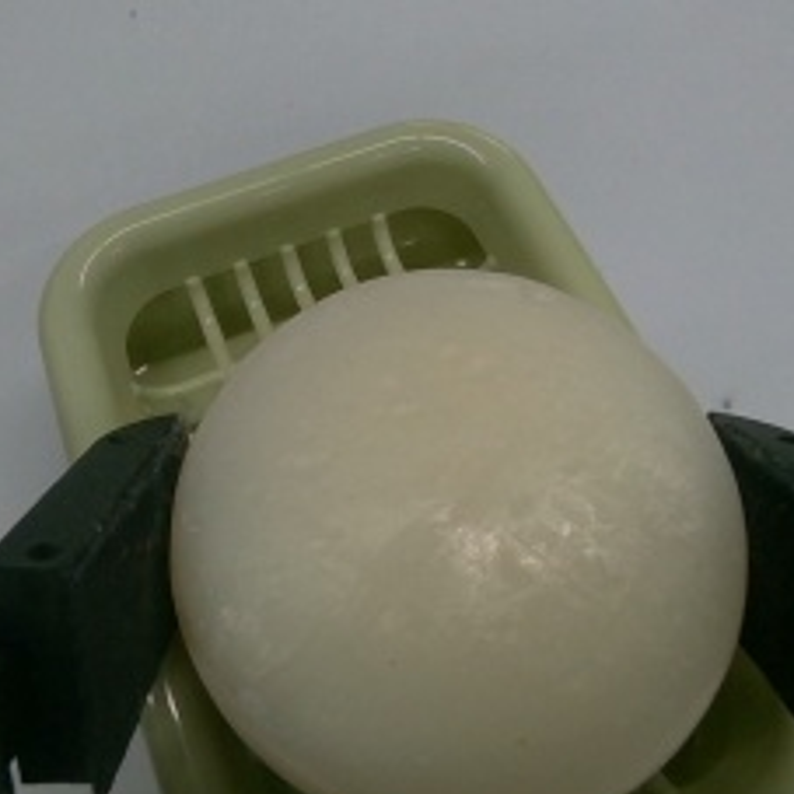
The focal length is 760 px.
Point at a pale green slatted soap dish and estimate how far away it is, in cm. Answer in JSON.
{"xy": [417, 197], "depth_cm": 13.5}
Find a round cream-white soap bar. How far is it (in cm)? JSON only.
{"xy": [459, 522], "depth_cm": 7.2}
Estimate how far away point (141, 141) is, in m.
0.170
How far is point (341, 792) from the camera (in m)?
0.070
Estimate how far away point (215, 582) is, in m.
0.076
